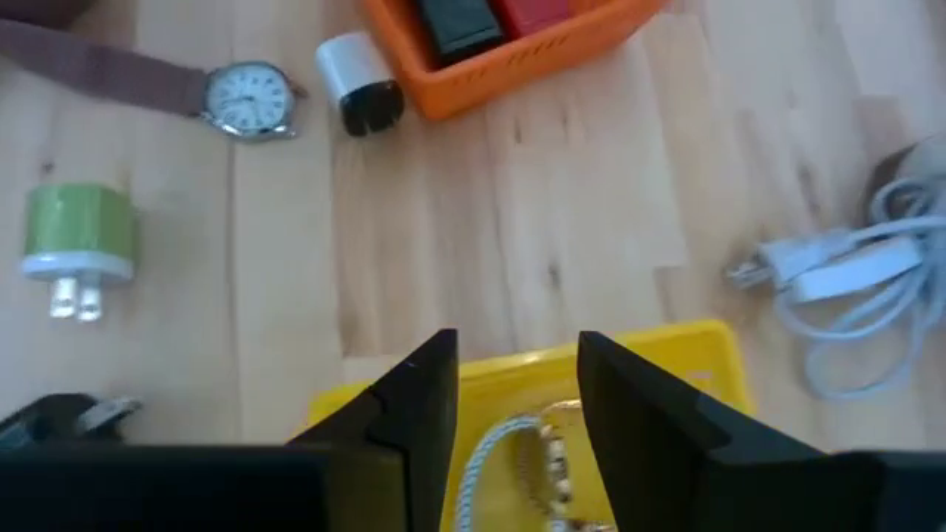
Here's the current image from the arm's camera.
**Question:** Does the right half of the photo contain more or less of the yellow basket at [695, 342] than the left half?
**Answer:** more

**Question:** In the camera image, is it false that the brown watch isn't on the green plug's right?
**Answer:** yes

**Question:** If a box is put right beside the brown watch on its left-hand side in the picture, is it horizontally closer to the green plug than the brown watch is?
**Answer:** yes

